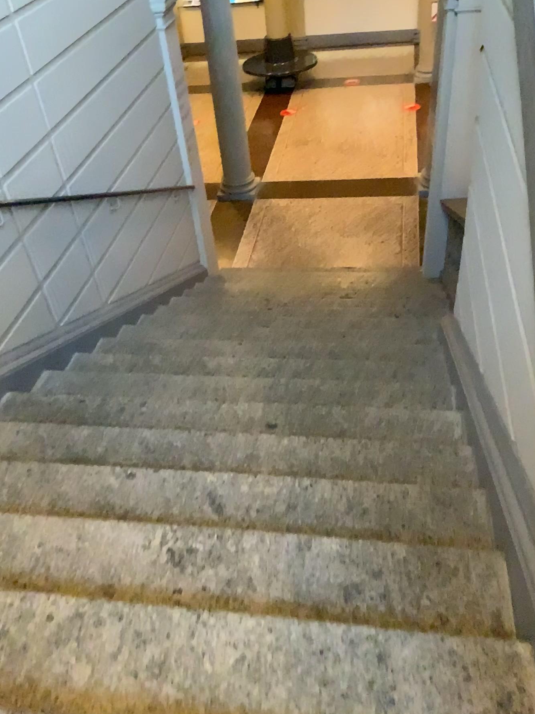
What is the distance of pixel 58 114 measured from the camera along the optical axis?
368cm

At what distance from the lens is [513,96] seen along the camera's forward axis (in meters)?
2.04

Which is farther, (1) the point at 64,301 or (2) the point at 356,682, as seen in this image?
(1) the point at 64,301

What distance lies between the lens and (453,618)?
162 cm

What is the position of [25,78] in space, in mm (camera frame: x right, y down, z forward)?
(-1259, -1445, 3309)

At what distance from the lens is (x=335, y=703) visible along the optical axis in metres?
1.37

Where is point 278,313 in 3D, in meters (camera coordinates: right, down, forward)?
(0.08, -0.33, 4.82)

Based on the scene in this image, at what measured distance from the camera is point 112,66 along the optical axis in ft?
14.4

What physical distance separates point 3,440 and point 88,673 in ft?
4.82

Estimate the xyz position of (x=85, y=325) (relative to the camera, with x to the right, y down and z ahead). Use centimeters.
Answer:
(-118, -20, 413)

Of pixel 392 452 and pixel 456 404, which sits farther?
pixel 456 404

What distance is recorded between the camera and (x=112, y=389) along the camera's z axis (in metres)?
3.31

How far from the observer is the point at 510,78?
2118mm

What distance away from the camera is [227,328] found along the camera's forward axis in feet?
14.6

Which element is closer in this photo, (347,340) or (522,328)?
(522,328)

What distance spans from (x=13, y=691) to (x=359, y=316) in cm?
355

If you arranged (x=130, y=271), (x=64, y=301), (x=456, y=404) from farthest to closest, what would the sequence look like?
(x=130, y=271), (x=64, y=301), (x=456, y=404)

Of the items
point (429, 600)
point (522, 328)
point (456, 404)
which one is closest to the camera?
point (429, 600)

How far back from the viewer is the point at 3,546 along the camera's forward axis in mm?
1936

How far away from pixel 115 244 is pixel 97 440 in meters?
2.17

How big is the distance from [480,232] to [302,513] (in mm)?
1444

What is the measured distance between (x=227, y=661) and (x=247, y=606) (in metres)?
0.23

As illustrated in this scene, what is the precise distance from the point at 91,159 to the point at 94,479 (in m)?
2.52
